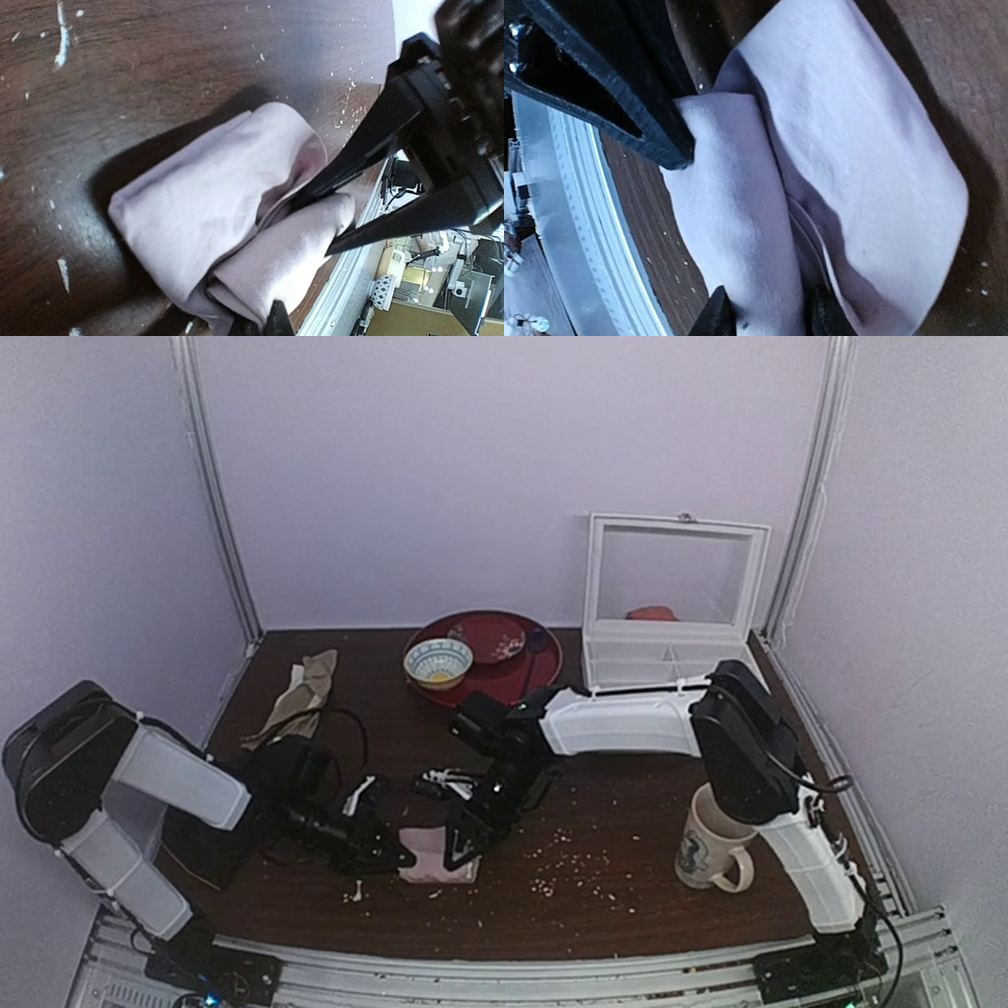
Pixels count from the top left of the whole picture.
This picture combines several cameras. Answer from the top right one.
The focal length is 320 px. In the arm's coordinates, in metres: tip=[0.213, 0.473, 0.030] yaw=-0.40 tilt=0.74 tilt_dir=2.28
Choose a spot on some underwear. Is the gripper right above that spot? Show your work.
Underwear: pixel (864, 143)
Spot straight below the gripper: (800, 278)
Offset right in the picture ≈ 0.025 m
Offset up in the picture ≈ 0.052 m
Picture right, in the arm's axes = (cos(yaw), sin(yaw)) = (cos(-0.40), sin(-0.40)) = (0.921, -0.389)
Picture up, in the arm's axes = (-sin(yaw), cos(yaw)) = (0.389, 0.921)
Move = offset right × picture right + offset up × picture up = 0.025 × (0.921, -0.389) + 0.052 × (0.389, 0.921) = (0.043, 0.038) m
New position = tip + move = (0.213, 0.473) + (0.043, 0.038) = (0.256, 0.511) m
Distance to move = √(0.043² + 0.038²) = 0.057 m
Lined up (within 0.02 m)? 0.057 ≥ 0.02, so no
